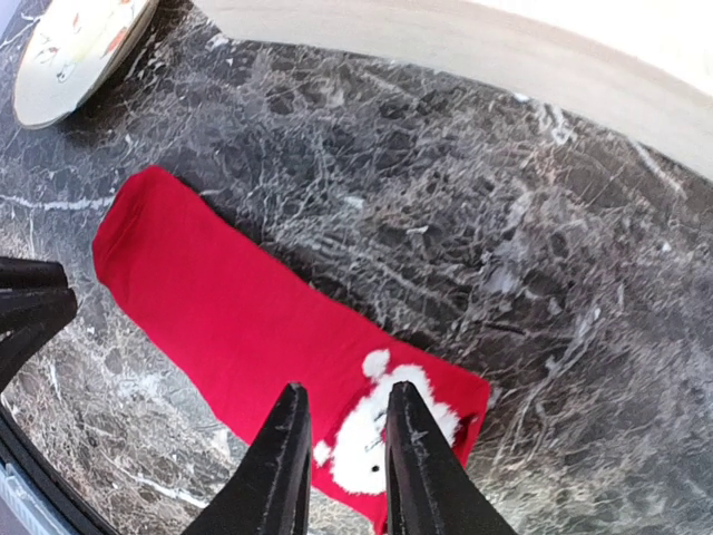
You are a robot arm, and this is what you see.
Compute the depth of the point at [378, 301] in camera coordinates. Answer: Its depth is about 0.155 meters.
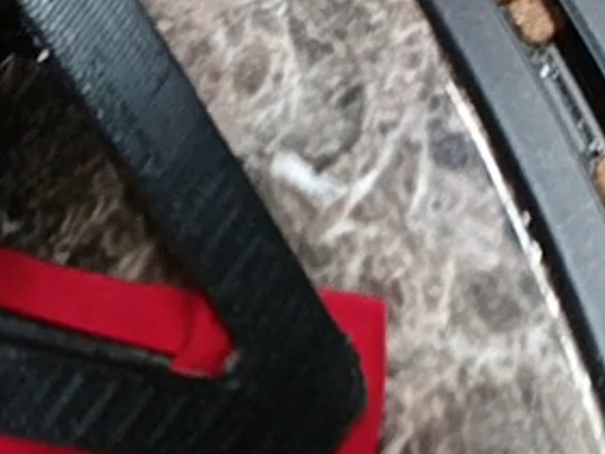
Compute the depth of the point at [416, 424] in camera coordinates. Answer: Its depth is about 0.094 meters.
